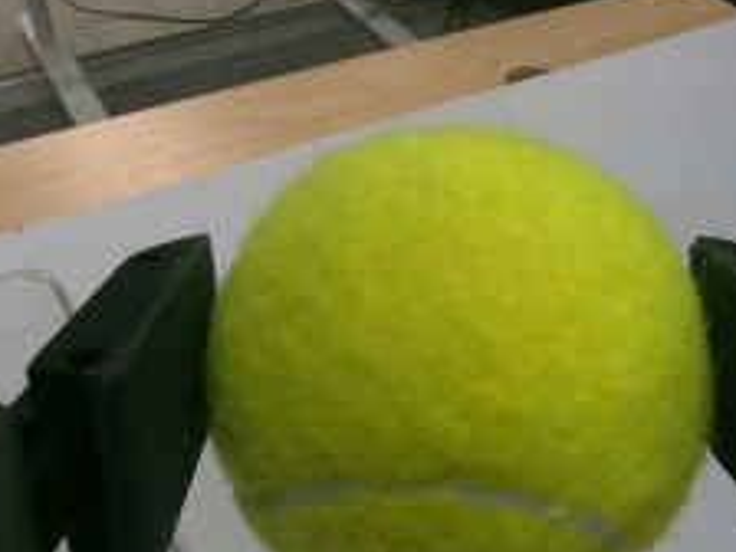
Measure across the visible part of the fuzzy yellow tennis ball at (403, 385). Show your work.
Actual size ≈ 6.1 cm
Edge pixels: (215, 401), (707, 360)
Size in the image = sqrt((707 - 215)^2 + (401 - 360)^2) = 494 px
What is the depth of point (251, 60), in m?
1.78
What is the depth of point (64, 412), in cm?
7.5
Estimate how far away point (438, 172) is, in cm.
7.7
